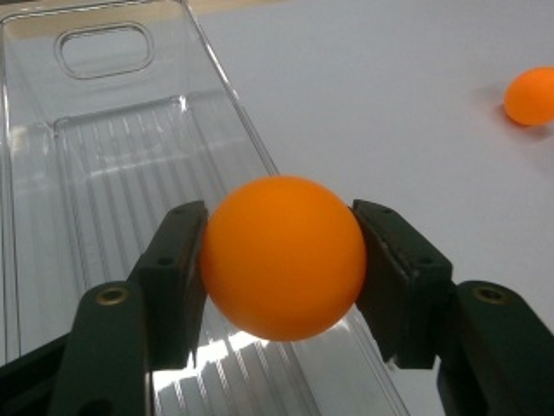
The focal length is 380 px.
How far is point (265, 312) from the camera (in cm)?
7.3
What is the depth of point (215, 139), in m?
0.255
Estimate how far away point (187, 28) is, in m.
0.225
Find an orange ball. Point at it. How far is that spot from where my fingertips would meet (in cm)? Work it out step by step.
Where the fingertips would meet: at (274, 233), depth: about 11.4 cm
Orange ball: at (541, 91), depth: about 25.3 cm
Forward = object depth - fingertip depth = 25.3 - 11.4 = 13.9 cm
Right of the fingertips: about 19.3 cm
Down from the fingertips: about -8.7 cm
Distance = sqrt(forward^2 + right^2 + down^2) = sqrt(13.9^2 + 19.3^2 + (-8.7)^2) = 25.3 cm
